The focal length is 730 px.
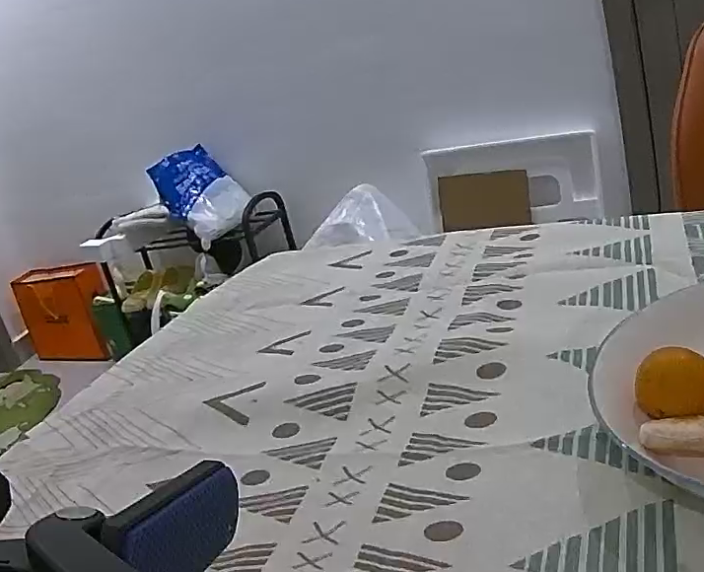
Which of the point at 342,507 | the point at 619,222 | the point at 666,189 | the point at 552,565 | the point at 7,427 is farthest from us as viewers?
the point at 7,427

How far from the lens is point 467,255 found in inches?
26.07

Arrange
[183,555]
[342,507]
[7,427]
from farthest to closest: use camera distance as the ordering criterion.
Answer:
[7,427]
[342,507]
[183,555]

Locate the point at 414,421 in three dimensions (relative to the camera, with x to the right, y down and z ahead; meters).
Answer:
(0.037, 0.082, 0.439)

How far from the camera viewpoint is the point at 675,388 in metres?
0.338

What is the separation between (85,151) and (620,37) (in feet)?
6.038

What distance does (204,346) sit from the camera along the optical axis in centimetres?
63.1

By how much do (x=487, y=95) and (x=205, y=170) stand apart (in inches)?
35.40

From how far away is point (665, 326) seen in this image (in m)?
0.399

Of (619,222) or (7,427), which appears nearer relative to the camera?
(619,222)

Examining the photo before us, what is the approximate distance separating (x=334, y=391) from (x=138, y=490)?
0.146 metres

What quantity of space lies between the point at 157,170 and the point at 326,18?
26.03 inches

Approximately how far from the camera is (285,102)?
6.997ft

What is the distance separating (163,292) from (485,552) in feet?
6.885

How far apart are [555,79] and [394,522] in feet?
5.407

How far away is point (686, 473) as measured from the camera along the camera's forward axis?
0.298 m

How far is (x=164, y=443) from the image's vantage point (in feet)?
1.608

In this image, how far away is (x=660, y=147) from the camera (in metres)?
1.741

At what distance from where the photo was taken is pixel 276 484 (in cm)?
41.7

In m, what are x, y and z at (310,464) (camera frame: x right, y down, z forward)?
(-0.026, 0.105, 0.429)

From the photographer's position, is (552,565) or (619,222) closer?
(552,565)

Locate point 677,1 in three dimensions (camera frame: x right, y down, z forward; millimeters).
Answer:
(773, -705, 1575)

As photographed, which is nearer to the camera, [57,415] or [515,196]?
[57,415]
